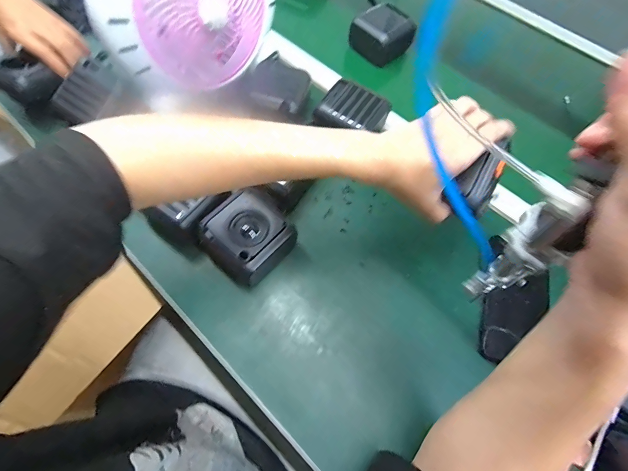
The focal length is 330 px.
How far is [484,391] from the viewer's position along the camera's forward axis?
0.24 m

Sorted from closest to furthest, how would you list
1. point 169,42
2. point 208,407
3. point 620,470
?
point 620,470 < point 169,42 < point 208,407

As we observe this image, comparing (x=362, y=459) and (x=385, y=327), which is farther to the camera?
(x=385, y=327)

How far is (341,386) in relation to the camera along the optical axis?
14.46 inches

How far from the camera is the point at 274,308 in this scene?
397 millimetres

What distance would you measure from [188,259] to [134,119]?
0.621 ft

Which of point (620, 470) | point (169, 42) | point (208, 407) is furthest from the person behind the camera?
point (208, 407)

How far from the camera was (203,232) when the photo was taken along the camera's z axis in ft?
1.22

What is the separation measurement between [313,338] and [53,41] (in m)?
0.55

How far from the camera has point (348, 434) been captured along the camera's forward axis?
34.8 cm

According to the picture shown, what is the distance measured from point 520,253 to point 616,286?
70mm

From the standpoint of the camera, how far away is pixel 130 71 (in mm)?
407

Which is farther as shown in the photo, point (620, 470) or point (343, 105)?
point (343, 105)

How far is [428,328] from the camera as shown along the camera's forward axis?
37.4cm

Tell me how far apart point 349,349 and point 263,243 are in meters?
0.16

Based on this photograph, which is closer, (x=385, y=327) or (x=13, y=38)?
(x=385, y=327)

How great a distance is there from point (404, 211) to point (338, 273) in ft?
0.45

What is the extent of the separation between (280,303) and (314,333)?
5.4cm

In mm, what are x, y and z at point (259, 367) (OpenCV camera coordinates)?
(-62, 150, 377)

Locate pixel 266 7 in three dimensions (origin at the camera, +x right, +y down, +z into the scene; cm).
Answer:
(-7.1, -33.8, 47.5)

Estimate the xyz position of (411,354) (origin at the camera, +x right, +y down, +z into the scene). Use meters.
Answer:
(0.106, 0.130, 0.366)

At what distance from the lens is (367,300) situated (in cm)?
40.3

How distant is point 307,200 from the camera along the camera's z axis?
0.46 meters
